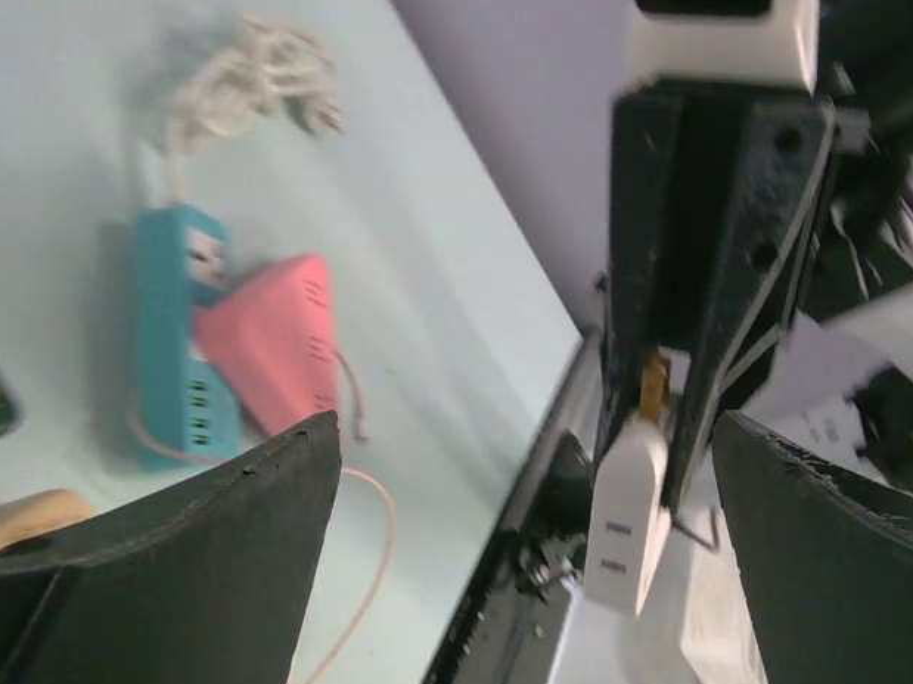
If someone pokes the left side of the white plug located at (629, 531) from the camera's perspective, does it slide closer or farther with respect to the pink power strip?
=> Farther.
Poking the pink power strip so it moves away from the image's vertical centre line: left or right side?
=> Right.
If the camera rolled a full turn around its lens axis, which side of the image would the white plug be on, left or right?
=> Right.
